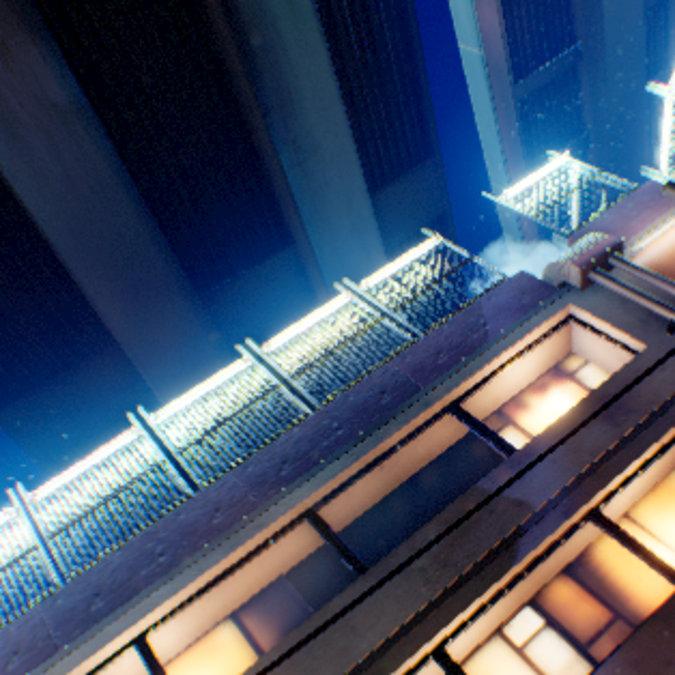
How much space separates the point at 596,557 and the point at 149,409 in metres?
19.3

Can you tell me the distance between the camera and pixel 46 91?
18.7 meters

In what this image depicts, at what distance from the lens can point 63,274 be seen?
22.2 m

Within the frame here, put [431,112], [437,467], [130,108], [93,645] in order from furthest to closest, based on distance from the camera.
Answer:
[431,112]
[130,108]
[437,467]
[93,645]

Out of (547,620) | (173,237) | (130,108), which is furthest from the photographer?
(173,237)

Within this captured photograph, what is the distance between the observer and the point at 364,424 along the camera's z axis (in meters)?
10.9

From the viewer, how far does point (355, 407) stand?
11205mm

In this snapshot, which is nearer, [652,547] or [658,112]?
[652,547]

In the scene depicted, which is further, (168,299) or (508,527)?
(168,299)

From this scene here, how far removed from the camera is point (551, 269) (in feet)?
39.9

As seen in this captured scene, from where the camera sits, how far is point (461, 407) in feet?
35.4

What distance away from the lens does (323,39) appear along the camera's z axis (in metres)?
21.7

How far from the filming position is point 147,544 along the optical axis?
1029 centimetres

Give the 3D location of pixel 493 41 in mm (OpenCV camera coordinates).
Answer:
(5701, -10163, 25845)

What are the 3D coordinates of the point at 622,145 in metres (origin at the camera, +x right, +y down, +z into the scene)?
(12.00, -7.91, 28.97)

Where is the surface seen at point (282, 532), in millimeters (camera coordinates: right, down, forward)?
(-773, 2859, 9940)

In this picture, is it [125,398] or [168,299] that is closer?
[168,299]

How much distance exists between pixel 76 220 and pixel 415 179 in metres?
12.5

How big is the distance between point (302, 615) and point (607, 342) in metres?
6.62

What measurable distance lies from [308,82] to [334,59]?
7.98ft

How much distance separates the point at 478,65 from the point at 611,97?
538cm

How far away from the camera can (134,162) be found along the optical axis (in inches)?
867

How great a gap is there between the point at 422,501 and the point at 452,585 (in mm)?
2454
